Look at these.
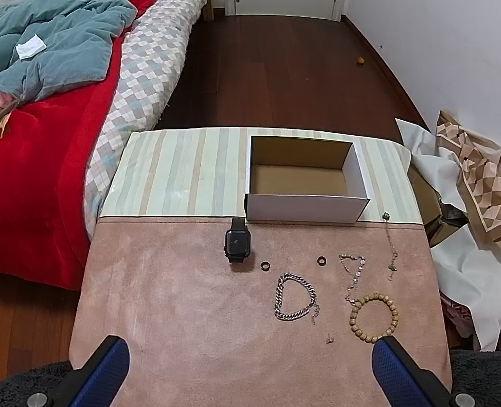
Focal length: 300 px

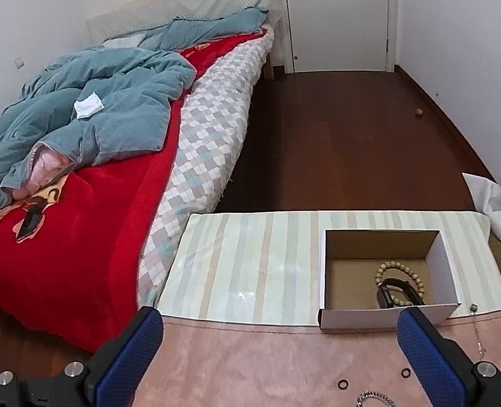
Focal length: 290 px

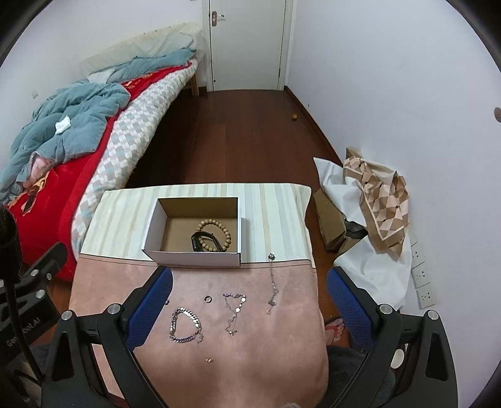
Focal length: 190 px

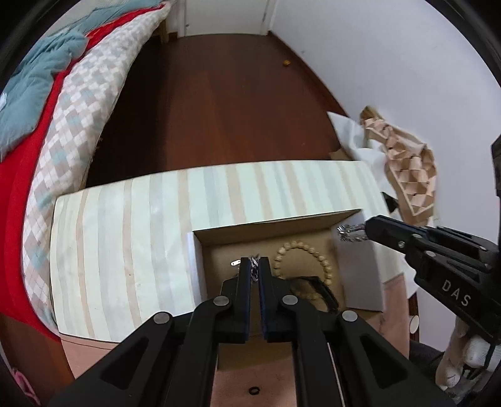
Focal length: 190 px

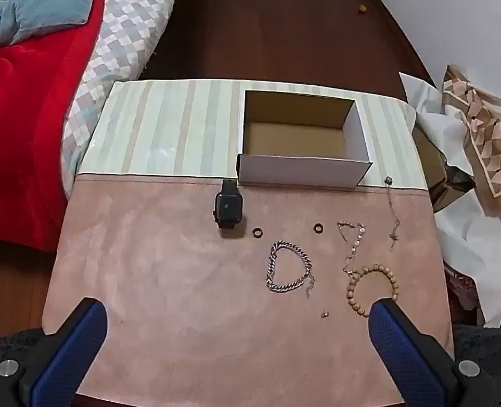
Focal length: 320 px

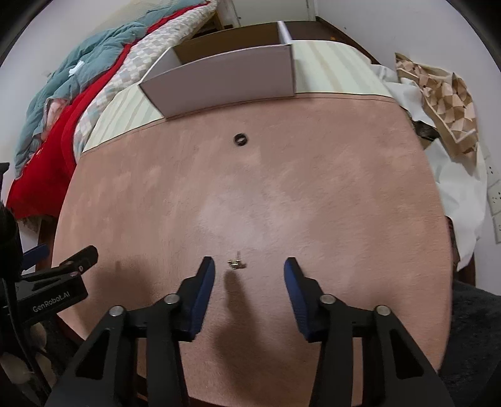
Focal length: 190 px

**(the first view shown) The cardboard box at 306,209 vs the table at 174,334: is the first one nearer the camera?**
no

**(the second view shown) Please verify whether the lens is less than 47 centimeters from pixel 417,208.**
no

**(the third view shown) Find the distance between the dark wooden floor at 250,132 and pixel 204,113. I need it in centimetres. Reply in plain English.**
56.6 centimeters or so.

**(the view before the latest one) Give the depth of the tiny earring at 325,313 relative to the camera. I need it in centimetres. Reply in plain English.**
The tiny earring at 325,313 sits about 38.0 centimeters away.

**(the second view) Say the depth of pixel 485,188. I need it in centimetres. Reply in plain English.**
Depth: 74.7 centimeters.

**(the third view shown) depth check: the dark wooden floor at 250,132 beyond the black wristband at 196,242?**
yes

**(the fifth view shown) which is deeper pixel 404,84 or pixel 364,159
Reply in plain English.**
My answer is pixel 404,84.

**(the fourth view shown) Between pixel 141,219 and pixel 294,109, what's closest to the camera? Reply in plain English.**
The nearer one is pixel 141,219.

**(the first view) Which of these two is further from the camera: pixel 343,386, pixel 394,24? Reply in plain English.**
Pixel 394,24 is further away.

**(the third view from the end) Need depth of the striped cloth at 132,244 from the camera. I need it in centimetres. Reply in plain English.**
I'd estimate 19.8 centimeters.

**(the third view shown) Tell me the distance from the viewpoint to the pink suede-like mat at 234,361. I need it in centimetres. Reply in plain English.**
That's 26.5 centimeters.

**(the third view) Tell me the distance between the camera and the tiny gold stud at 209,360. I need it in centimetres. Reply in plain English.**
I'd say 26.1 centimeters.

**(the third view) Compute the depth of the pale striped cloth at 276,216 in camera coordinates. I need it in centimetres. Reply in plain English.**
The pale striped cloth at 276,216 sits about 44.2 centimeters away.

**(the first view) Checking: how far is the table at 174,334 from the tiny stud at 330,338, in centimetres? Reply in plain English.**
I'd say 21.2 centimeters.

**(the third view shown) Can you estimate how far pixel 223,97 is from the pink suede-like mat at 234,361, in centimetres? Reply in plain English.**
Somewhere around 224.0 centimeters.

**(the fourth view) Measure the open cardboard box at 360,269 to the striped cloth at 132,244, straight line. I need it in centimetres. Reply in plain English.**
About 27.2 centimeters apart.

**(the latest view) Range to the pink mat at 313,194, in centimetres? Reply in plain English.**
About 15.1 centimeters.

